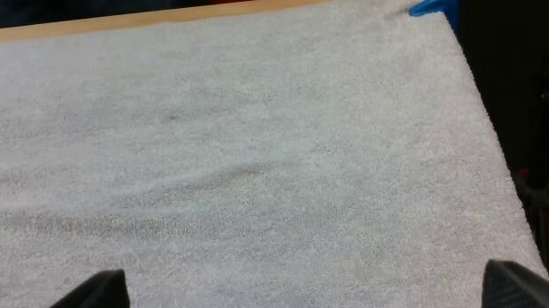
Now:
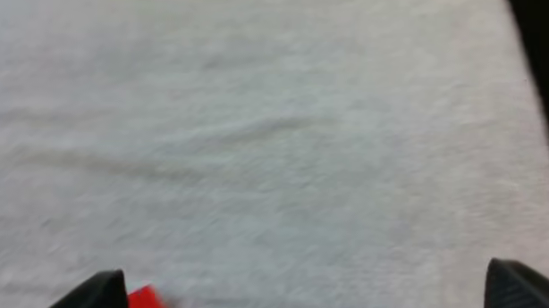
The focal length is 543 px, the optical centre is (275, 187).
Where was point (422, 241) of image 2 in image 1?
[390, 279]
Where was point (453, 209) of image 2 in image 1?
[420, 244]
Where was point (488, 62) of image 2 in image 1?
[444, 101]
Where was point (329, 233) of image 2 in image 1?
[293, 277]
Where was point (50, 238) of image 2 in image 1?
out of view
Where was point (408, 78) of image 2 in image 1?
[366, 119]
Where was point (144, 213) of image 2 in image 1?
[98, 269]
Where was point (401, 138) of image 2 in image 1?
[363, 177]
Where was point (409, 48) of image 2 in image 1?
[367, 92]
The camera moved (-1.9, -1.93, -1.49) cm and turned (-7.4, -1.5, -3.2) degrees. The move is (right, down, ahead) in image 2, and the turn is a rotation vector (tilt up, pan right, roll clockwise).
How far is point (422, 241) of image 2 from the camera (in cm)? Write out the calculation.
Same point in image 1: (390, 279)
Lens distortion: small
Corrected for the turn = (390, 279) rotated by (7.4, 1.5, 3.2) degrees = (400, 215)
Disparity in y = 215 - 241 = -26 px
Pixels from centre = 215 - 187 = 28 px
Depth = (focal length × move down - pixels from centre × move ahead) / disparity = (543 × (-1.93) - 28 × (-1.49)) / (-26) = (-1047.99 - (-41.72)) / (-26) = -1006.27 / (-26) = 38.7 cm
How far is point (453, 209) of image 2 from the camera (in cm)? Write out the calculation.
Same point in image 1: (420, 244)
Lens distortion: small
Corrected for the turn = (420, 244) rotated by (7.4, 1.5, 3.2) degrees = (433, 182)
Disparity in y = 182 - 209 = -27 px
Pixels from centre = 182 - 187 = -5 px
Depth = (focal length × move down - pixels from centre × move ahead) / disparity = (543 × (-1.93) - (-5) × (-1.49)) / (-27) = (-1047.99 - 7.45) / (-27) = -1055.44 / (-27) = 39.1 cm
